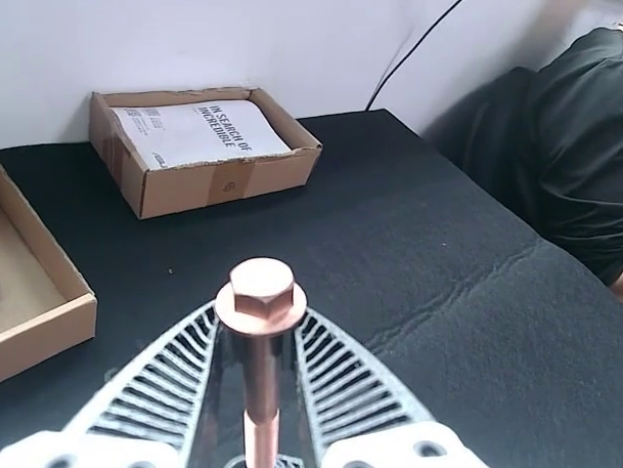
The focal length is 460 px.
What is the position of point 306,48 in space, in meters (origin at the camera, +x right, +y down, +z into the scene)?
(-0.006, -0.202, 0.508)

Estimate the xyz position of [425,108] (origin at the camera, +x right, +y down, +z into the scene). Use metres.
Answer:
(0.183, -0.203, 0.756)

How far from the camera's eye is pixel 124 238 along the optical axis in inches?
13.88

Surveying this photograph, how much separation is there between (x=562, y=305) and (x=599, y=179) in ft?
0.97

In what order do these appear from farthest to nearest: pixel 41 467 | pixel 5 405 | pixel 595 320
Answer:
pixel 595 320 > pixel 5 405 > pixel 41 467

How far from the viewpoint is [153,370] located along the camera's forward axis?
8.8 cm

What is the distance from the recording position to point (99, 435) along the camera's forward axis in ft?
0.25

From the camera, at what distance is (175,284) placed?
33.9cm

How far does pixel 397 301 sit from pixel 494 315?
0.10 m

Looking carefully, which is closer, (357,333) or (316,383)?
(316,383)

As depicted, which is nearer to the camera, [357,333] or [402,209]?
[357,333]

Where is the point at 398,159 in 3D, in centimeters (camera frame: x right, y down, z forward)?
(11.3, -9.7, 60.5)

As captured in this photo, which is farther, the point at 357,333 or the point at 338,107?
the point at 338,107

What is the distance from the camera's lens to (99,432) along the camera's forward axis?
0.08m

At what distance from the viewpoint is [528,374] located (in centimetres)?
40.2

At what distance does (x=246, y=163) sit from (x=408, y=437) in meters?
0.34

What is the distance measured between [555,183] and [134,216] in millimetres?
649

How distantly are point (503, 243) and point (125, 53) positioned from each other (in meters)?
0.44

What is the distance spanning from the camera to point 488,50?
75.3cm

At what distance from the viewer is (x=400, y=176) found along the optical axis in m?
0.57

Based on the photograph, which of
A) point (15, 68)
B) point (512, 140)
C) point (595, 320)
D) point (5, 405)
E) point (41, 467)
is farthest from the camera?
point (512, 140)

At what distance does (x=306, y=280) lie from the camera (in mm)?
388

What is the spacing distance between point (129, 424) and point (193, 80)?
0.41 m
